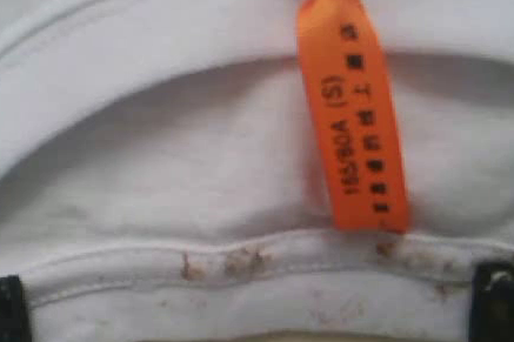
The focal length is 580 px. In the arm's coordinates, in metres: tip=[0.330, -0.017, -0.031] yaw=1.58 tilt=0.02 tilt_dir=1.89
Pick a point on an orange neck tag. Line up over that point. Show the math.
Orange neck tag: pixel (341, 54)
Going straight down, the gripper lands at: (251, 316)
Gap right in the picture: about 0.013 m
Gap up in the picture: about 0.056 m
Picture right, in the arm's axes = (cos(yaw), sin(yaw)) = (cos(1.58), sin(1.58)) = (-0.009, 1.000)
Picture up, in the arm's axes = (-sin(yaw), cos(yaw)) = (-1.000, -0.009)
Move = gap right * picture right + gap up * picture up = 0.013 * (-0.009, 1.000) + 0.056 * (-1.000, -0.009) = (-0.056, 0.012) m
New position = tip + move = (0.330, -0.017) + (-0.056, 0.012) = (0.274, -0.005) m
Length of the move = sqrt((-0.056)^2 + 0.012^2) = 0.057 m
Lined up before moving (within 0.02 m)? 0.057 >= 0.02, so no
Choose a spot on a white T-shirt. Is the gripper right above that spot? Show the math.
White T-shirt: pixel (89, 127)
Going straight down, the gripper lands at: (251, 316)
Gap right in the picture: about -0.029 m
Gap up in the picture: about 0.042 m
Picture right, in the arm's axes = (cos(yaw), sin(yaw)) = (cos(1.58), sin(1.58)) = (-0.009, 1.000)
Picture up, in the arm's axes = (-sin(yaw), cos(yaw)) = (-1.000, -0.009)
Move = gap right * picture right + gap up * picture up = -0.029 * (-0.009, 1.000) + 0.042 * (-1.000, -0.009) = (-0.042, -0.029) m
New position = tip + move = (0.330, -0.017) + (-0.042, -0.029) = (0.288, -0.046) m
Length of the move = sqrt((-0.042)^2 + (-0.029)^2) = 0.051 m
Lined up (within 0.02 m)? 0.051 >= 0.02, so no
